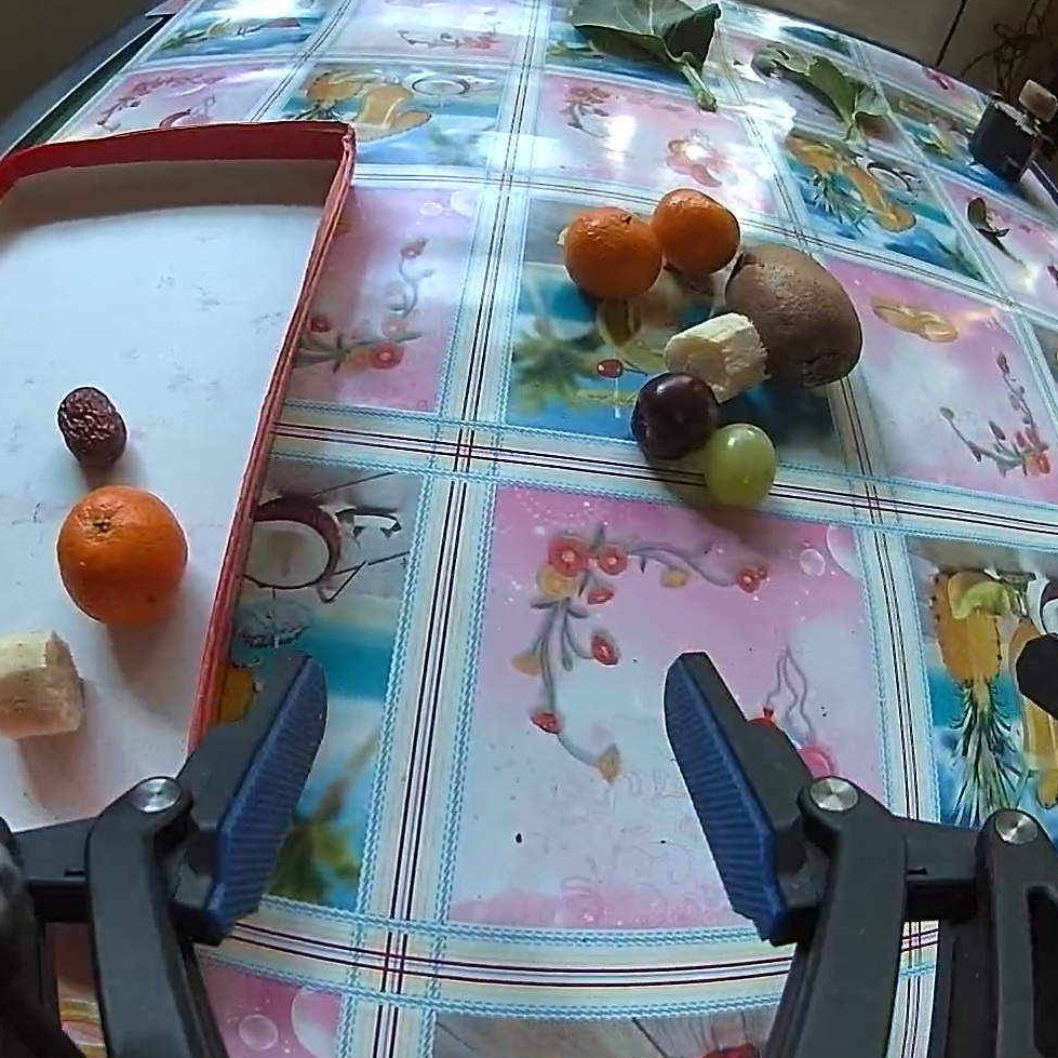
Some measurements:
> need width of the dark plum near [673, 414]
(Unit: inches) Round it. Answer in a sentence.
Measured across, the dark plum near [673, 414] comes to 1 inch.
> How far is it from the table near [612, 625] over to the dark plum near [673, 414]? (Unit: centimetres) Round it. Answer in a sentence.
Between the table near [612, 625] and the dark plum near [673, 414], the distance is 7 centimetres.
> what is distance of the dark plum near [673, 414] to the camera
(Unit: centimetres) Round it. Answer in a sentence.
The distance from the camera to the dark plum near [673, 414] is 19 centimetres.
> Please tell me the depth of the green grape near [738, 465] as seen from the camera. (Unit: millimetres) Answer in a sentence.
From the viewpoint of this photo, the green grape near [738, 465] is 190 millimetres away.
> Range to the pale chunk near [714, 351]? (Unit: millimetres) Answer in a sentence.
The camera sees the pale chunk near [714, 351] at a depth of 207 millimetres.
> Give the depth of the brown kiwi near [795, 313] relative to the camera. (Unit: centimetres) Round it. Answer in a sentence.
The estimated depth of the brown kiwi near [795, 313] from the camera is 20 centimetres.
